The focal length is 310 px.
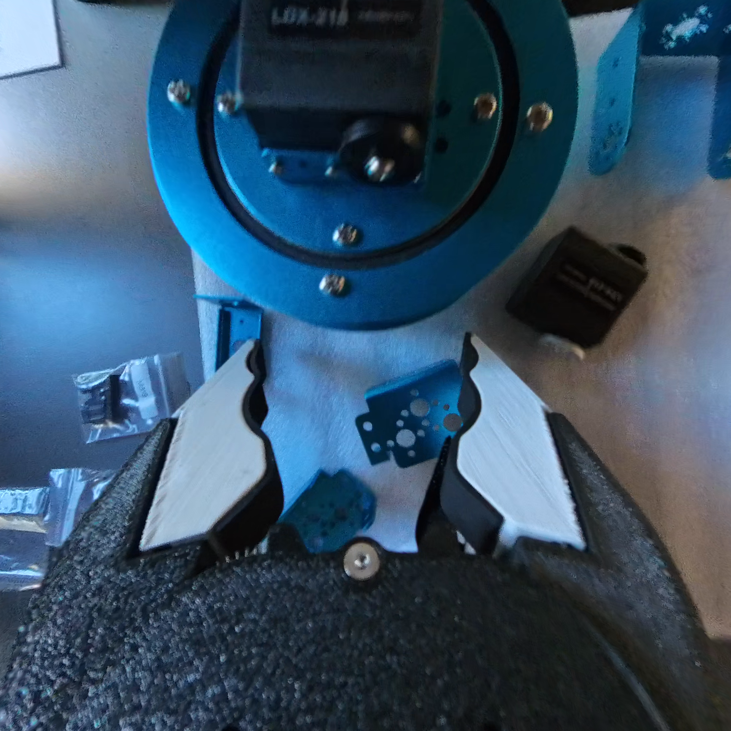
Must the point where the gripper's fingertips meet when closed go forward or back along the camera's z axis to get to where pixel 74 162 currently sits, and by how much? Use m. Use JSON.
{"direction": "forward", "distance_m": 0.020}

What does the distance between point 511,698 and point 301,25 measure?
0.116 metres

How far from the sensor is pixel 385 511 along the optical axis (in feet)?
0.528

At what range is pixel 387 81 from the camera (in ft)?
0.199

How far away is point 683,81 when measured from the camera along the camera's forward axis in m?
0.149

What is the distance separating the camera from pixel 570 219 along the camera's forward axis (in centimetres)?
15.4

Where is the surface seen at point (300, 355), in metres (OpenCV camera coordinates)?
(-0.034, -0.005, 0.163)

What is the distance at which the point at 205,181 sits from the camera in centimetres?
9.0

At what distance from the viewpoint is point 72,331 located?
0.568ft

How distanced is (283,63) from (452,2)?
0.057 metres

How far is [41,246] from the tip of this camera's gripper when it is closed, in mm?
191

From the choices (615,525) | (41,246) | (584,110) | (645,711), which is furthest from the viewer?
(41,246)

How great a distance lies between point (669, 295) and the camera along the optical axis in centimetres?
15.1

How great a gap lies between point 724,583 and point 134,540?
0.252 meters

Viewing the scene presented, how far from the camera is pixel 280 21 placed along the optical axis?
0.201 feet

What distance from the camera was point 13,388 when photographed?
0.575 ft

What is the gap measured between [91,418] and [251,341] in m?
0.125

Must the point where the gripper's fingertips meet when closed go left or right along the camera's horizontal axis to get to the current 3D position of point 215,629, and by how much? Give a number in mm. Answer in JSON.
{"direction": "left", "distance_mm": 21}

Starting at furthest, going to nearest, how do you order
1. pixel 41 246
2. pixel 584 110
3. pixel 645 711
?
1. pixel 41 246
2. pixel 584 110
3. pixel 645 711

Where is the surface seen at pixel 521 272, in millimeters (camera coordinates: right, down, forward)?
(79, -47, 155)

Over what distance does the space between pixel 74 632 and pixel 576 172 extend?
0.229 meters

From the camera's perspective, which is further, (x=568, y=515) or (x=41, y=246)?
(x=41, y=246)

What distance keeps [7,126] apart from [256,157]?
206mm

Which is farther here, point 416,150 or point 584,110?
point 584,110

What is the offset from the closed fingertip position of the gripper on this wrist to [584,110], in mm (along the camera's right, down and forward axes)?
(110, -112, 0)

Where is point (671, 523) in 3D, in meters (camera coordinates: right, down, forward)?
(0.153, 0.079, 0.153)
